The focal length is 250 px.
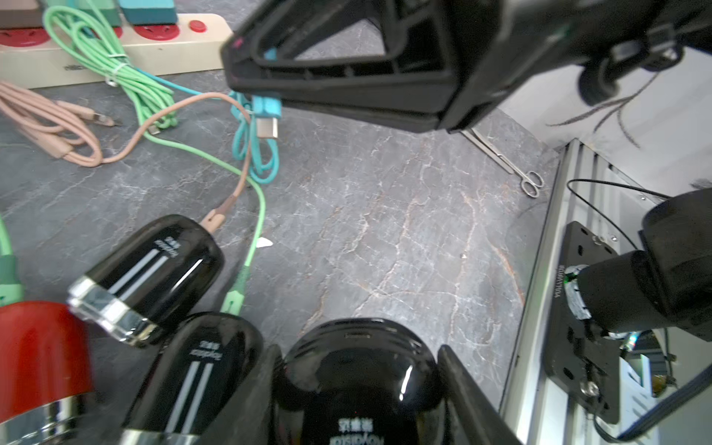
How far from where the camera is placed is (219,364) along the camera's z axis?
0.132 m

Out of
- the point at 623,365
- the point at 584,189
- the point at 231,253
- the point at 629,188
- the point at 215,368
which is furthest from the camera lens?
the point at 629,188

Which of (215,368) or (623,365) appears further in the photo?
(623,365)

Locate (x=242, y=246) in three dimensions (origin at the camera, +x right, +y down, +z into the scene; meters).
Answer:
(-0.094, 0.019, 0.195)

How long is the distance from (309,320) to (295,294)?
0.81 inches

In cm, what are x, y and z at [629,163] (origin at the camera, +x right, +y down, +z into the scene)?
(45.6, -9.0, 42.4)

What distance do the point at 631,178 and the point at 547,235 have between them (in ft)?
0.948

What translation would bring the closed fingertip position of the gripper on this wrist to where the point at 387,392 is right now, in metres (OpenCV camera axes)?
(0.006, -0.009, -0.032)

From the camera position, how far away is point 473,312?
9.03 inches

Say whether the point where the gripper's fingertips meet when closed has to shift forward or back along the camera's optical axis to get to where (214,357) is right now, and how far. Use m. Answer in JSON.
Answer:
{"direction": "forward", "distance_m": 0.037}

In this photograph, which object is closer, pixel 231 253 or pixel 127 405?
pixel 127 405

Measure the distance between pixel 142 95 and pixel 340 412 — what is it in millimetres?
267

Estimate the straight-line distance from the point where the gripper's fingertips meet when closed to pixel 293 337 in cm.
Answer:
9.9

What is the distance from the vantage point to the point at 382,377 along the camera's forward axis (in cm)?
6.5

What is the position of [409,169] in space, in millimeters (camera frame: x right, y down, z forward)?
(56, -55, 291)

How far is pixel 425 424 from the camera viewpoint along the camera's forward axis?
0.066 metres

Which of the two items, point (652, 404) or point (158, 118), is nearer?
point (158, 118)

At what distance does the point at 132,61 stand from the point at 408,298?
1.056 feet

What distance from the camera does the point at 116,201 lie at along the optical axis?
0.184 m

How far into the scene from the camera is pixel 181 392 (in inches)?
4.73

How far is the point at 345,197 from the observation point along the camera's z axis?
246 mm

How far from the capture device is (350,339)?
2.86 inches

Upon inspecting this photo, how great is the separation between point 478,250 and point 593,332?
12.3cm

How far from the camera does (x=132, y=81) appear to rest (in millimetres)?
198

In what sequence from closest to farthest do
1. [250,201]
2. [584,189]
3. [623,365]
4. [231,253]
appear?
1. [231,253]
2. [250,201]
3. [623,365]
4. [584,189]

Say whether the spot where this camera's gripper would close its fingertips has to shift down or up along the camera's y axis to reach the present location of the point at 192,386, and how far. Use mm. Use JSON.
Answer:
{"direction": "down", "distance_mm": 27}
